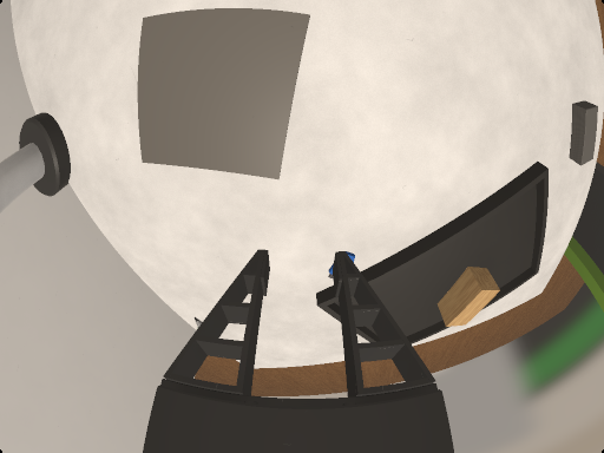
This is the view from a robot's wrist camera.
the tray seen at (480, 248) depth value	194 mm
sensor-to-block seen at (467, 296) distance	201 mm
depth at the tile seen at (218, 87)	118 mm
